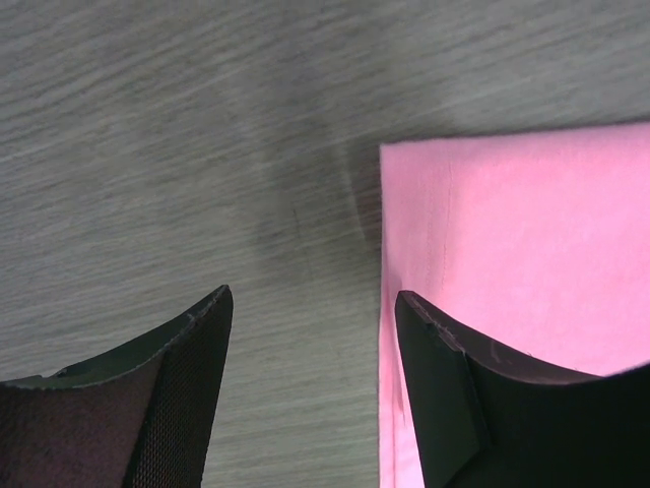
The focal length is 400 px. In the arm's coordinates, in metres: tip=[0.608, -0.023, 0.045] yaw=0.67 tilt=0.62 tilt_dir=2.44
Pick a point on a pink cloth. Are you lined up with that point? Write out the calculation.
Pink cloth: at (520, 233)
Spot straight below the gripper: (324, 275)
Gap right in the picture ≈ 0.076 m
Gap up in the picture ≈ 0.022 m
Picture right, in the arm's axes = (cos(yaw), sin(yaw)) = (cos(0.67), sin(0.67)) = (0.784, 0.621)
Picture up, in the arm's axes = (-sin(yaw), cos(yaw)) = (-0.621, 0.784)
Move = gap right × picture right + gap up × picture up = 0.076 × (0.784, 0.621) + 0.022 × (-0.621, 0.784) = (0.046, 0.064) m
New position = tip + move = (0.608, -0.023) + (0.046, 0.064) = (0.654, 0.041) m
Length of the move = √(0.046² + 0.064²) = 0.079 m
Lined up (within 0.02 m)? 0.079 ≥ 0.02, so no
